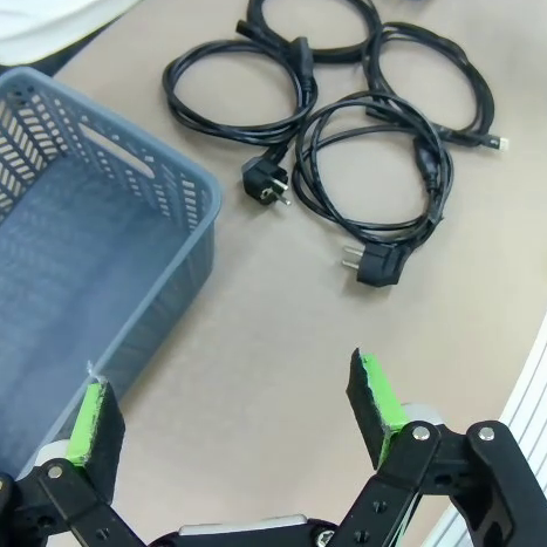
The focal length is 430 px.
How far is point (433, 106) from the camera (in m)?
0.419
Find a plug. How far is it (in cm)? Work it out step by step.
Location: (266, 180)
Edge pixels: (266, 158), (266, 205)
Apparent size = 205 - 158 = 47 px
Real size ~ 4.2 cm
Depth = focal length * real size / apparent size = 430 * 4.2 / 47 = 38.4 cm
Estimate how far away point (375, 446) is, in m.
0.112
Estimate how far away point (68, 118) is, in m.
0.310
